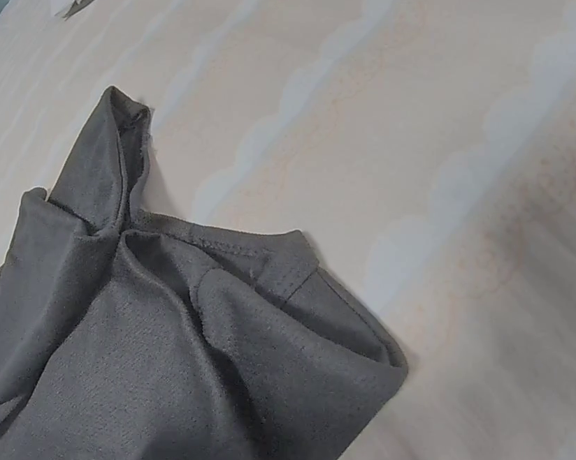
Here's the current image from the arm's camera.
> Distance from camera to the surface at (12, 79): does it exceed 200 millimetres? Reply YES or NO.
YES
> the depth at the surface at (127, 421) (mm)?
105 millimetres
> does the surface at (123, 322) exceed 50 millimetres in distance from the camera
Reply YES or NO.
YES
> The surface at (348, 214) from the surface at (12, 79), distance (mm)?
496 millimetres
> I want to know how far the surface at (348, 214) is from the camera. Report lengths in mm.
121 millimetres
